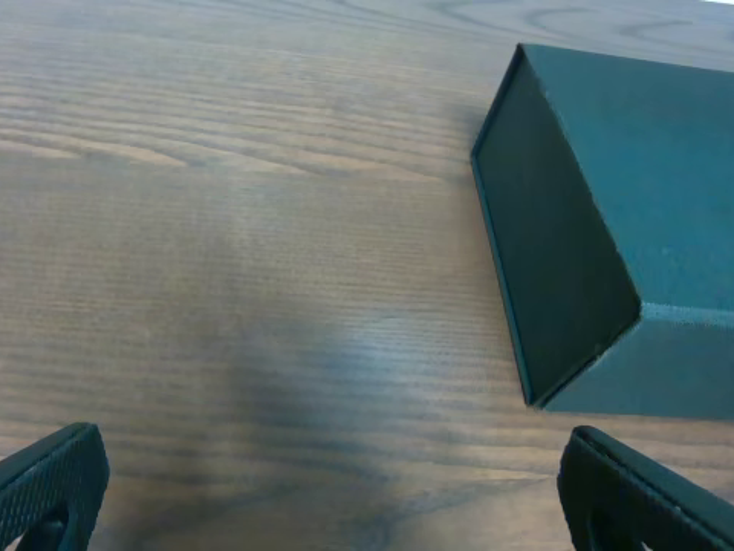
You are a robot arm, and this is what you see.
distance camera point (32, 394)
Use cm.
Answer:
19.4 centimeters.
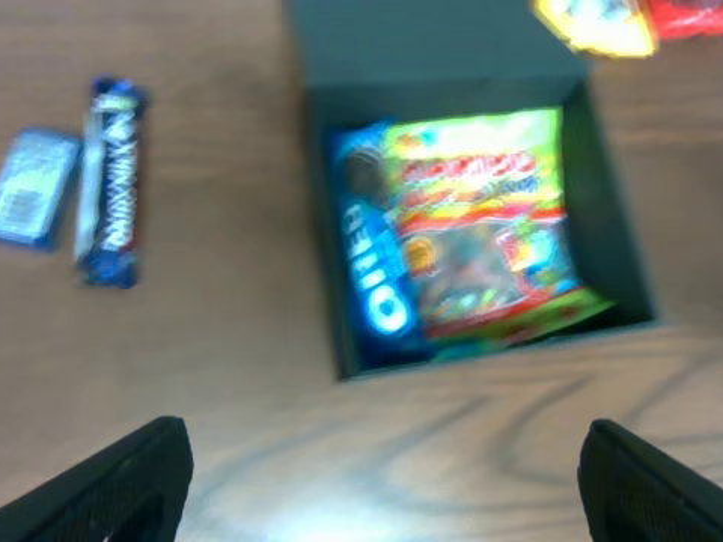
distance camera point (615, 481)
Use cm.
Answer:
7.9 centimeters.
